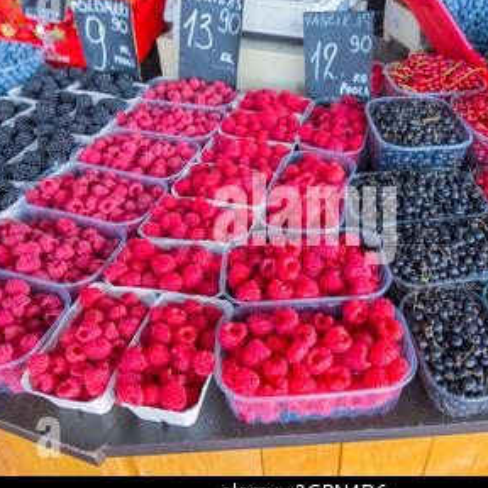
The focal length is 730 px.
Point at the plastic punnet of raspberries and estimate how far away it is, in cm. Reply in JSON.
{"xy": [314, 351], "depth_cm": 72.7}
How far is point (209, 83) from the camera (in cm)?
112.2
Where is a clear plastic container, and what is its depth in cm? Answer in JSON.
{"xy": [314, 400], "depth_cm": 72.1}
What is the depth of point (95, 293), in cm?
78.2
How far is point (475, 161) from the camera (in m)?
1.003
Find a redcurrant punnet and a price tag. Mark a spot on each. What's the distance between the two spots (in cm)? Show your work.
Redcurrant punnet: pixel (434, 75), depth ≈ 107.4 cm
Price tag: pixel (210, 33), depth ≈ 107.4 cm
Gap in the image plane ≈ 33.5 cm
Depth gap = 107.4 - 107.4 = 0.0 cm
Distance = √(gap in the image plane² + depth gap²) = √(33.5² + 0.0²) = 33.5 cm
